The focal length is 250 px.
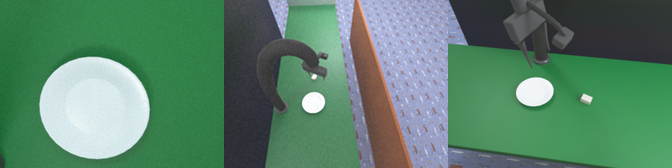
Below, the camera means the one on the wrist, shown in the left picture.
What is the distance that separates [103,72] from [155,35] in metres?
0.089

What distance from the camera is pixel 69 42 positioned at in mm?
354

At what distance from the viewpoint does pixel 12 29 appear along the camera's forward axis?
13.85 inches

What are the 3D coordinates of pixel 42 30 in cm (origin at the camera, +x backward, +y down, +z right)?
(-35.1, -7.6, -9.9)

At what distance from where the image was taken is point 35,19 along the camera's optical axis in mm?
346

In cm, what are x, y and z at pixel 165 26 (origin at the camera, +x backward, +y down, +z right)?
(-34.3, -7.8, 7.3)

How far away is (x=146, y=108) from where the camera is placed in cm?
36.2

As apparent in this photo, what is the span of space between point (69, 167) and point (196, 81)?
0.807 ft

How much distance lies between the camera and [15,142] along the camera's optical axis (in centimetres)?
40.8

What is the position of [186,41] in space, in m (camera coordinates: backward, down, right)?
(-0.348, -0.059, 0.103)

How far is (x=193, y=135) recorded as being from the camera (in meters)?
0.392

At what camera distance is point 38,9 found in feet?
1.122

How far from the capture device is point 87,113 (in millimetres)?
383

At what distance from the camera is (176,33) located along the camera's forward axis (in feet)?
1.134
